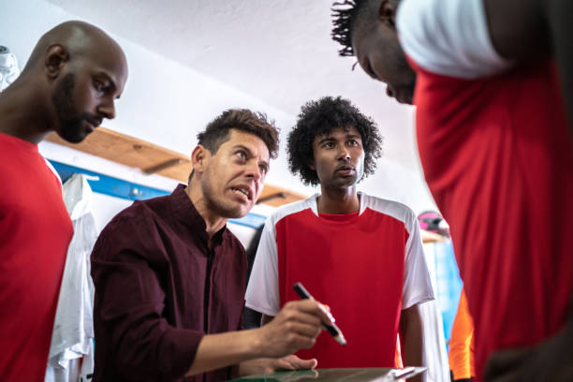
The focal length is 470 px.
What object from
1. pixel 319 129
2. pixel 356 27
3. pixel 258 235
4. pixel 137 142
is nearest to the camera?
pixel 356 27

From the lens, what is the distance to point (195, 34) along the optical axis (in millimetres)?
2869

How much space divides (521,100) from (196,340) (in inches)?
29.3

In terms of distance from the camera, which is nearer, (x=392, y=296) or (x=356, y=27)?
(x=356, y=27)

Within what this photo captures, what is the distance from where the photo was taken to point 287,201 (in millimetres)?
3441

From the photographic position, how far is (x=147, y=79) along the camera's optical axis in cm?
294

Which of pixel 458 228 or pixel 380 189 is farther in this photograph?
pixel 380 189

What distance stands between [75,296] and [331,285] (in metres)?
1.16

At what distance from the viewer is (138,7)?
2.63 metres

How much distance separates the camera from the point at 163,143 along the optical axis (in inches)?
115

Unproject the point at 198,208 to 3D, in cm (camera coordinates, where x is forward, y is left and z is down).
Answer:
(143, 27, 5)

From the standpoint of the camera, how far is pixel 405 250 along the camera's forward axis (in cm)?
177

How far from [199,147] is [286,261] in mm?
522

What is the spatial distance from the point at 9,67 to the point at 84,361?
4.40ft

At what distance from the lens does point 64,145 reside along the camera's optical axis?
2438mm

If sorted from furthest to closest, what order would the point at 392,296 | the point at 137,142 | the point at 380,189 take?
the point at 380,189, the point at 137,142, the point at 392,296

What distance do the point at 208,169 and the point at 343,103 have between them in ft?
2.91

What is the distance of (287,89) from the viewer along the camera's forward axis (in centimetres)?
352

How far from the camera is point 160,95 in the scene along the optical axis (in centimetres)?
298

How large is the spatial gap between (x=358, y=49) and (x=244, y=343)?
0.63m

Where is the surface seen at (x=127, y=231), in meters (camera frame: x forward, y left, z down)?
(1.17, 0.40, 0.10)

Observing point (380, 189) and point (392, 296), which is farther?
point (380, 189)

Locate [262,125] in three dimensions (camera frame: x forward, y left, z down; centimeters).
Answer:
(159, 8, -22)
